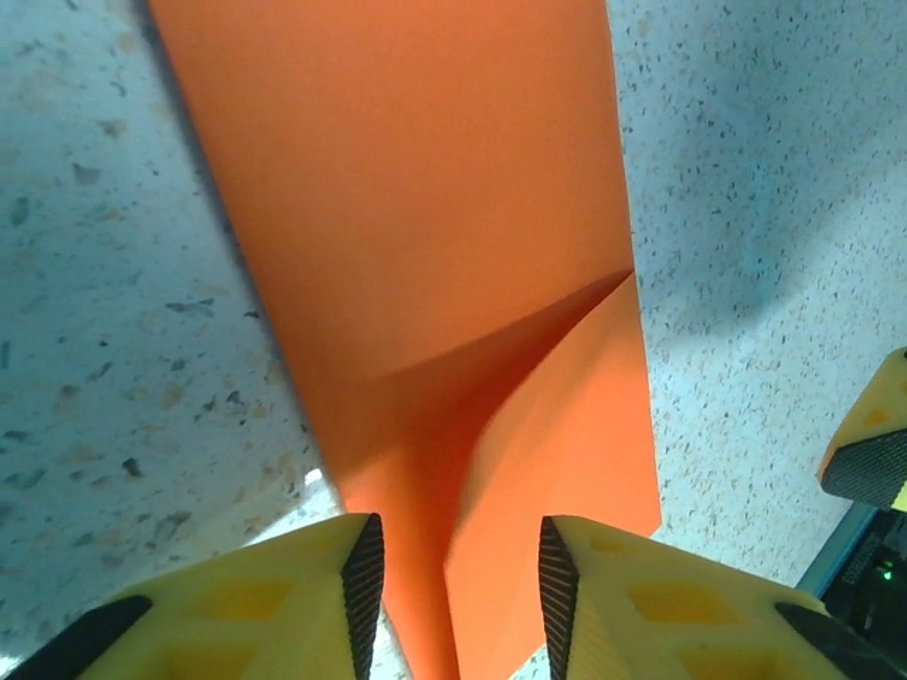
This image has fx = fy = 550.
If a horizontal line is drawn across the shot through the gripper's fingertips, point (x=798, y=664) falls below it.
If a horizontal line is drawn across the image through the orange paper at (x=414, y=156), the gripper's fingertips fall below it.
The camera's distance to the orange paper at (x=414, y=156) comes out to 0.103 meters.
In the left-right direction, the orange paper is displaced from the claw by 0.009 meters left.
